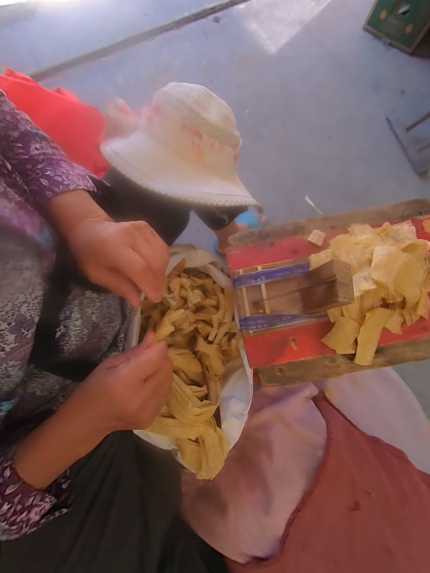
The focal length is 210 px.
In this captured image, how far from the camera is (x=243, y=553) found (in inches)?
15.02

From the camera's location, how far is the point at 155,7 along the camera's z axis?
1092mm

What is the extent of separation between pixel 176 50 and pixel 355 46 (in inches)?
34.61

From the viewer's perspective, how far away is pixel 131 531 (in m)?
0.273

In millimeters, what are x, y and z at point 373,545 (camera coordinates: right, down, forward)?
(288, 472, 381)

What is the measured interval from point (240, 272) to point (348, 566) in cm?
56.0

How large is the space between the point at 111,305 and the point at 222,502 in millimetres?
465

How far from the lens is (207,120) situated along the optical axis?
33.0 cm

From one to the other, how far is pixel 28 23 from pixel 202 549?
7.023 feet

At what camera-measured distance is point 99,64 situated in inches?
40.27

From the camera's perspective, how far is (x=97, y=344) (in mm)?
299

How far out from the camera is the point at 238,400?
1.305 feet

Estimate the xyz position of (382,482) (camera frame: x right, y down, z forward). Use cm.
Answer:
(37.1, 43.6, 46.5)

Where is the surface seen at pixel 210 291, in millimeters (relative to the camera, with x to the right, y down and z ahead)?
(-9, 11, 434)

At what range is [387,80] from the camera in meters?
0.958

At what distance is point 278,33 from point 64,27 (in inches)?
43.34

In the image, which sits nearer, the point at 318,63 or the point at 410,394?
the point at 410,394

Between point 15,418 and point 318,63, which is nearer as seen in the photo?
point 15,418

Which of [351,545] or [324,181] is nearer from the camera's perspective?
[351,545]

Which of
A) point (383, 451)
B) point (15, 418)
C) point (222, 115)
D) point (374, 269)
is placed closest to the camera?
point (374, 269)

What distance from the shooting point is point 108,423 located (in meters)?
0.211

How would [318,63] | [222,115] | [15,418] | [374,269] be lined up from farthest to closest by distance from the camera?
1. [318,63]
2. [222,115]
3. [15,418]
4. [374,269]

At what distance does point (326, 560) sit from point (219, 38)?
187.4 cm
